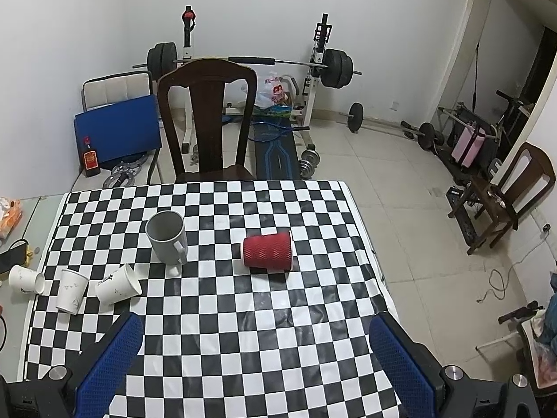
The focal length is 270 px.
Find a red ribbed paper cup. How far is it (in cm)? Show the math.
Pixel: (268, 251)
Opposite edges: (241, 256), (293, 250)
Size in pixels = sqrt((293 - 241)**2 + (256 - 250)**2) = 52 px
True size ~ 10.7 cm
Distance = focal length * true size / size in pixels = 270 * 10.7 / 52 = 55.6 cm
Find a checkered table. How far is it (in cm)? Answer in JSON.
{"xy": [258, 356], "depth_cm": 49.3}
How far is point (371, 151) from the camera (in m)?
2.199
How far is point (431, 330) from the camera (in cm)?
123.2
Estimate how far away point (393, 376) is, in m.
0.086
